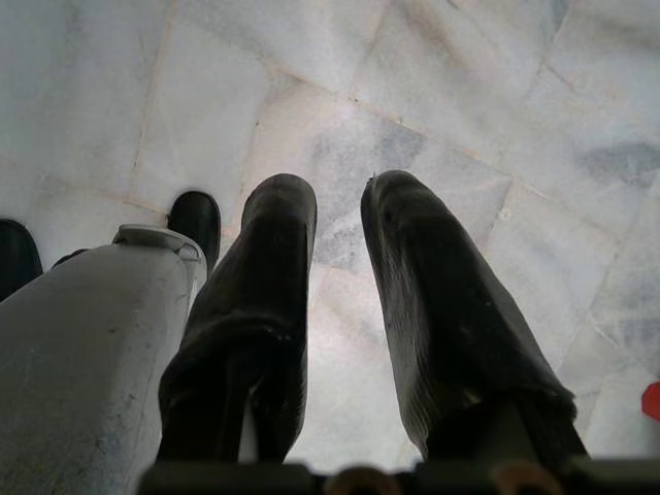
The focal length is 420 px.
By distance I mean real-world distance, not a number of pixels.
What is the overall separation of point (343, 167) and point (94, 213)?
36.6 centimetres

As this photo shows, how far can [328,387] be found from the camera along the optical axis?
27.48 inches

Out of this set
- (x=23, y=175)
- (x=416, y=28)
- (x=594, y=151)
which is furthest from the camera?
(x=594, y=151)

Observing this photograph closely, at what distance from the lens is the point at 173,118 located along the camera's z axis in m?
0.590

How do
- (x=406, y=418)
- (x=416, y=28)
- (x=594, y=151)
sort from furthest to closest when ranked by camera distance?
(x=594, y=151) → (x=416, y=28) → (x=406, y=418)

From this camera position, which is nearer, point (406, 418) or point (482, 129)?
point (406, 418)

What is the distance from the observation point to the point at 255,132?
2.020 ft

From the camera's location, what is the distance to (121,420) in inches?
4.66

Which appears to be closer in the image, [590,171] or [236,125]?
[236,125]

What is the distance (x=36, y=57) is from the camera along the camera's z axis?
1.811 ft

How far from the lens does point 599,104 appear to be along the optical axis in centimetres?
73.6

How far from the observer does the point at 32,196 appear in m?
0.569

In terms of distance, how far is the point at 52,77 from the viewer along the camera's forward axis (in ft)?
1.829

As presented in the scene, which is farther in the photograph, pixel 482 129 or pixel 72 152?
pixel 482 129

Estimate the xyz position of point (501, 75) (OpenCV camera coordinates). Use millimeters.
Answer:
(281, -273, 687)

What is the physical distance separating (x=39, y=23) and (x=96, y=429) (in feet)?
2.094

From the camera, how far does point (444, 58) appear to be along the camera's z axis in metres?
0.663

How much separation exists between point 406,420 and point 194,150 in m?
0.581

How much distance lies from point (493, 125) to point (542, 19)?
19.2 centimetres

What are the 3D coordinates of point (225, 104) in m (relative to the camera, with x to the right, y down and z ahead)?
(-0.151, -0.198, 0.602)

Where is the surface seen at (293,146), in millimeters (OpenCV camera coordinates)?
(-56, -143, 630)

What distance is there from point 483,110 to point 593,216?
0.977ft

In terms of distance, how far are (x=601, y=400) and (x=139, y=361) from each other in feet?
3.181
